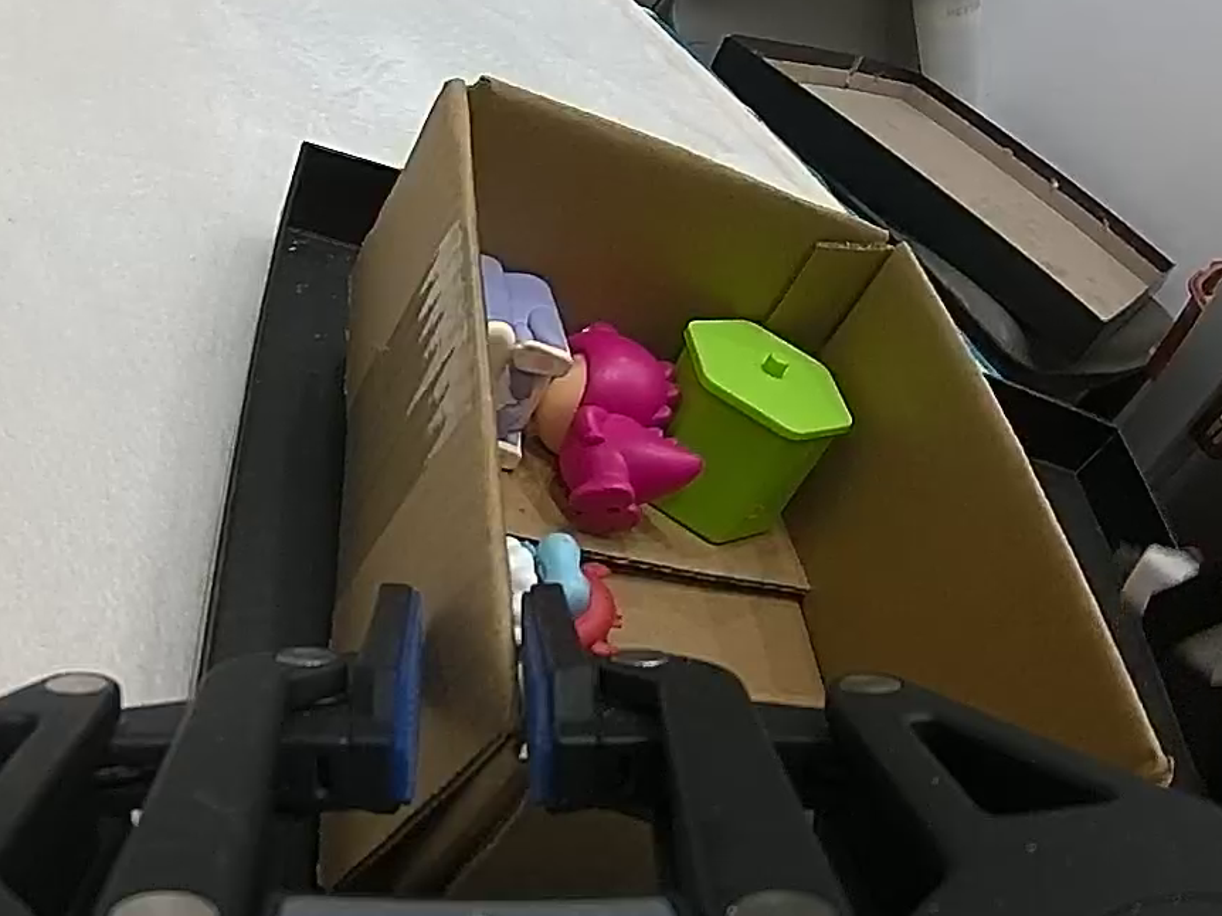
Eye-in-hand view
The distance from the green container seen at (x=756, y=409) to the pink toy seen at (x=614, y=461) is 1.7 inches.
The pink toy seen at (x=614, y=461) has a width of 1.2 inches.
